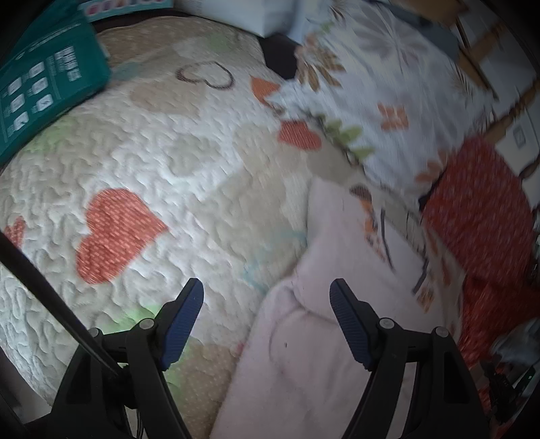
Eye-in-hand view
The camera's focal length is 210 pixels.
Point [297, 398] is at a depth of 15.3 centimetres.
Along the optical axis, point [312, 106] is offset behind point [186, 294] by 24.2 centimetres.
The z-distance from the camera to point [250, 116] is 29.2 centimetres.
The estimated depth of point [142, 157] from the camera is 18.5 centimetres.
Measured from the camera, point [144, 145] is 19.0 centimetres away.
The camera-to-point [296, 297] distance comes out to 20.2 centimetres.
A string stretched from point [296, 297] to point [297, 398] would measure 11.3 centimetres.
